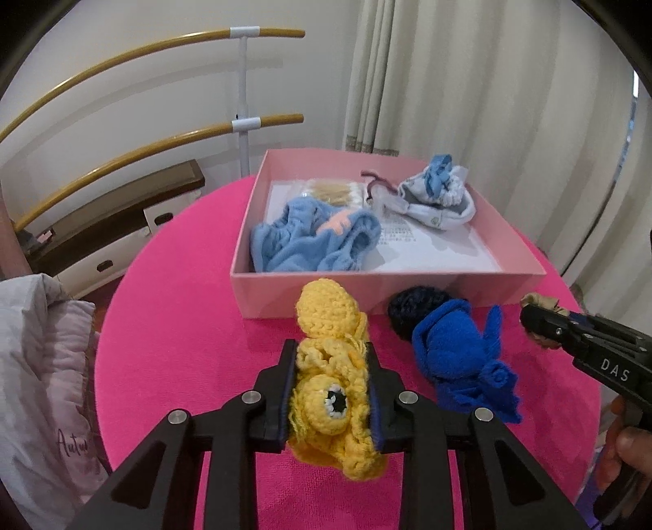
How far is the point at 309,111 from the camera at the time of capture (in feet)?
4.492

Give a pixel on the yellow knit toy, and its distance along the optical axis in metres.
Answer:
(333, 401), 0.082 metres

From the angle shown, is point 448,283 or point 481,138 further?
point 481,138

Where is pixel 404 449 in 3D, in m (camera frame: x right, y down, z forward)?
(0.023, 0.049, 0.064)

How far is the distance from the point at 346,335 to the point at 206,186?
5.005 feet

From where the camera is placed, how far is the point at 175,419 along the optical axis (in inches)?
2.40

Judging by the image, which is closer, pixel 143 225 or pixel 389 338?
pixel 389 338

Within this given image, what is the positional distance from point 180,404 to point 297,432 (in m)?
0.127

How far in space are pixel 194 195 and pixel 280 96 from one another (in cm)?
78.8

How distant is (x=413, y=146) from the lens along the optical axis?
1.133 metres

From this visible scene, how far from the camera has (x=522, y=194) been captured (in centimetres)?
78.3

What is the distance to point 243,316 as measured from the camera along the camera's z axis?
20.6 cm

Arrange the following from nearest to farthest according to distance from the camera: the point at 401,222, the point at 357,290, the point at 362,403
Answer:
the point at 362,403 < the point at 357,290 < the point at 401,222

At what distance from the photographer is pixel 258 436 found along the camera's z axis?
64 millimetres

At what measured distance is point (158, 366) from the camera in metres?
0.167

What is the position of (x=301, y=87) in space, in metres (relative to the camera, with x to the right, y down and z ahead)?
(-0.160, -1.205, 1.214)

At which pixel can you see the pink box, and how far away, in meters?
(366,294), 0.203 meters

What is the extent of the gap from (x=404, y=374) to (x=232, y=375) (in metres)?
0.129

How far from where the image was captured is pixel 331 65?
118.1 centimetres
